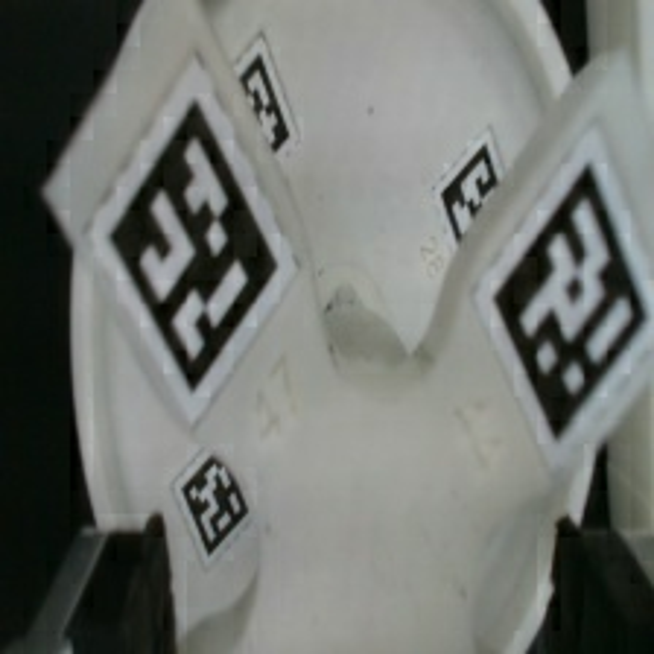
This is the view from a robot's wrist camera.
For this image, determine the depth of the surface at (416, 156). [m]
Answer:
It's about 0.181 metres away.
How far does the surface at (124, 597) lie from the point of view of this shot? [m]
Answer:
Around 0.068 metres.
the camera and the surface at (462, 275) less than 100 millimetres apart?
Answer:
yes
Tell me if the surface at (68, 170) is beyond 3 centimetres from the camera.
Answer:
yes
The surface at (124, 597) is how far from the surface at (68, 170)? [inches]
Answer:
Around 1.5 inches, point to point.
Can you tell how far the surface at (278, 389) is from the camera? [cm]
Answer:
Maybe 7.9 centimetres.
